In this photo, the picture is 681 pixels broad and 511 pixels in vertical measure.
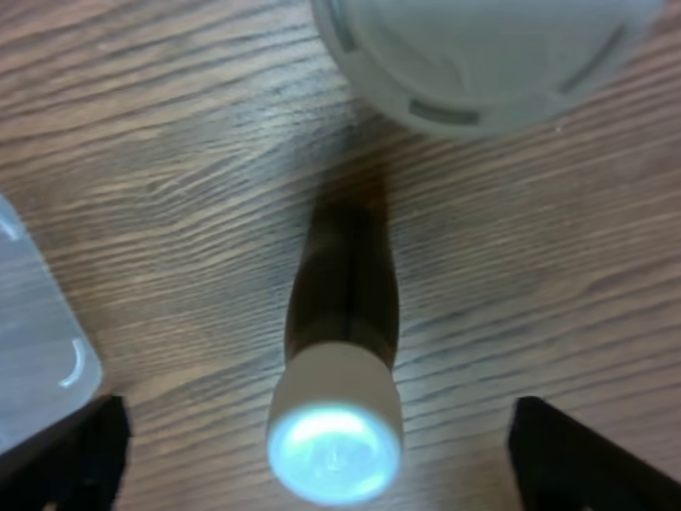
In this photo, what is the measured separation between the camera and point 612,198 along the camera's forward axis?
188 millimetres

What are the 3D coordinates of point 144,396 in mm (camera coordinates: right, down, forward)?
(-102, 73, 233)

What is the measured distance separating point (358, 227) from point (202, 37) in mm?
94

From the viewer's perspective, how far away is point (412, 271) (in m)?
0.203

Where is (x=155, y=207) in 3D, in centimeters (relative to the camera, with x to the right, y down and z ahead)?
(-8.1, -2.1, 19.6)

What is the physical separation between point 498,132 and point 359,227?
6.5 cm

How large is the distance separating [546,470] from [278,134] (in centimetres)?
14.6

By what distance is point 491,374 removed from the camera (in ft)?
0.722

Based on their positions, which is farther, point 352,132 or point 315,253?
point 352,132

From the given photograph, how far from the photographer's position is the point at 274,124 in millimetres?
182

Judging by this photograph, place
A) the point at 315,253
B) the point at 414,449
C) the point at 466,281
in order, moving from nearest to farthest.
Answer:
the point at 315,253 < the point at 466,281 < the point at 414,449

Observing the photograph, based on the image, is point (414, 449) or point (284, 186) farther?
point (414, 449)

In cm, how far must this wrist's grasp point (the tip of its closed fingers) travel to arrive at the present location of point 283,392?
0.9

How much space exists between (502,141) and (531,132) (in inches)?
0.42

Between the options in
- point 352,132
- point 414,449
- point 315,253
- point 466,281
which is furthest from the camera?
point 414,449

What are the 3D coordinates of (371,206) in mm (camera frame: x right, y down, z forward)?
(12, -20, 192)

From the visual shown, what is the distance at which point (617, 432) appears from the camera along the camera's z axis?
22.9 centimetres

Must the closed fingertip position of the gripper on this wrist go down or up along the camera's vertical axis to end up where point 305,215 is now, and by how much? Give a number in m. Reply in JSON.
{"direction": "up", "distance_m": 0.052}

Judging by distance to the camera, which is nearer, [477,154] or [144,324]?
[477,154]

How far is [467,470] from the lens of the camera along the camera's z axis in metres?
0.242

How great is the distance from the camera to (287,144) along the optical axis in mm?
184

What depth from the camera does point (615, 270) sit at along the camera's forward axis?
0.199m

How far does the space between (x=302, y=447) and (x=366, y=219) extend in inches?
4.24

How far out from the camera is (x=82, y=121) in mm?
183

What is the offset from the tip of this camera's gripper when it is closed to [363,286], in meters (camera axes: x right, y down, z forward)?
(0.013, -0.025, 0.042)

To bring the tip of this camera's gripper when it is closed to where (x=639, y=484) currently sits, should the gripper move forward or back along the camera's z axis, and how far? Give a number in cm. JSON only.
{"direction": "back", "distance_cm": 3.3}

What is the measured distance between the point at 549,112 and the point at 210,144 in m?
0.132
